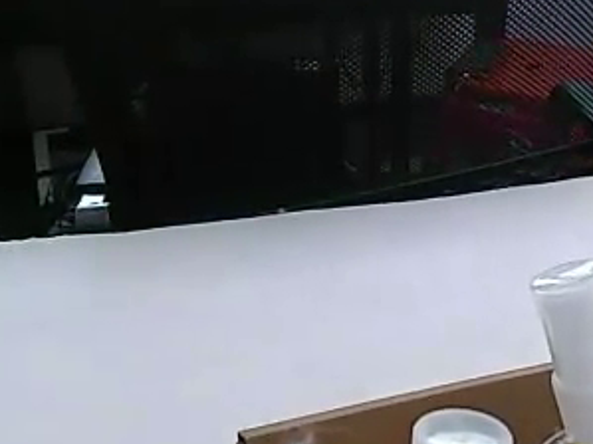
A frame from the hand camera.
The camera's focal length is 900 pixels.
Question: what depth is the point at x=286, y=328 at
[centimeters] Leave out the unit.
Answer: 44.2

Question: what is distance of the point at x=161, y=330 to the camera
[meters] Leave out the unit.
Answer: 0.443

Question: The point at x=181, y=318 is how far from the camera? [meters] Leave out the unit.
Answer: 0.449

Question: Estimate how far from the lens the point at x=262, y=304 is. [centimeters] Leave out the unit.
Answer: 45.6

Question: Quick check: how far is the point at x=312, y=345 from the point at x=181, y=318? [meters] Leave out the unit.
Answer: 0.068

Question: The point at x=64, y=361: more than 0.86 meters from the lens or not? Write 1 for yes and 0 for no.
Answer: 0

